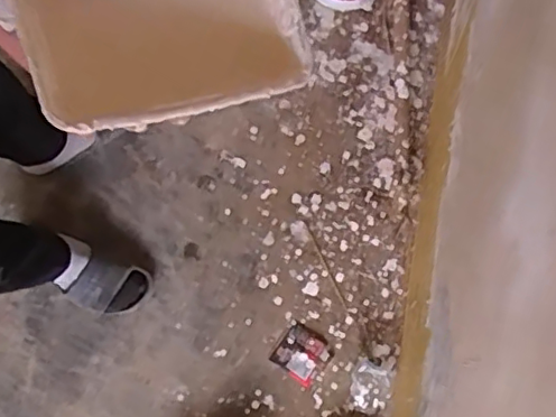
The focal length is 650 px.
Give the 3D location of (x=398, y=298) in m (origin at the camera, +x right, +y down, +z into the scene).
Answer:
(0.228, 0.171, 1.214)

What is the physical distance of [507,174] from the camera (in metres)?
0.741

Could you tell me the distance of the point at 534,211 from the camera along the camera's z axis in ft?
2.120

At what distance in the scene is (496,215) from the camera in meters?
0.767

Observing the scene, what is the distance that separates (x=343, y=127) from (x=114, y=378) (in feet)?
2.107

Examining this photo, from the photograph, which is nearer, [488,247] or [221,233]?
[488,247]

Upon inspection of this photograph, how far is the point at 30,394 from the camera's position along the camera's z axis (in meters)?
1.191

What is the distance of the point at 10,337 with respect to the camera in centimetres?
120.9

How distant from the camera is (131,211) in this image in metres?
1.244

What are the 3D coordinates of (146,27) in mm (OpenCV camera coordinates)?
(-99, -136, 490)

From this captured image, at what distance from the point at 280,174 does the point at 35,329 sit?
21.21 inches

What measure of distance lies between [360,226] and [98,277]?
1.617 feet

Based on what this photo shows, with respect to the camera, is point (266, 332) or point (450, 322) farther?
point (266, 332)

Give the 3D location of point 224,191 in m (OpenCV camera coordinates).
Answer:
(-0.103, -0.034, 1.254)

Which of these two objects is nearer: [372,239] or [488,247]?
[488,247]

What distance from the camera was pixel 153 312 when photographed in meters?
1.221

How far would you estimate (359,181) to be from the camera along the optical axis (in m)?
1.248

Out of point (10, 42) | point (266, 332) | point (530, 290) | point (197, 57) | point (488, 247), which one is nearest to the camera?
point (10, 42)

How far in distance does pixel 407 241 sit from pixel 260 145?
340 mm

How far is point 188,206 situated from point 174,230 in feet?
0.173

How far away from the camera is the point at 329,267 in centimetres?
123.0

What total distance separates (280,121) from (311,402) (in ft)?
1.766

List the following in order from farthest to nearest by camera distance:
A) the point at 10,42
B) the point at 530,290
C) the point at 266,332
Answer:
the point at 266,332 > the point at 530,290 > the point at 10,42
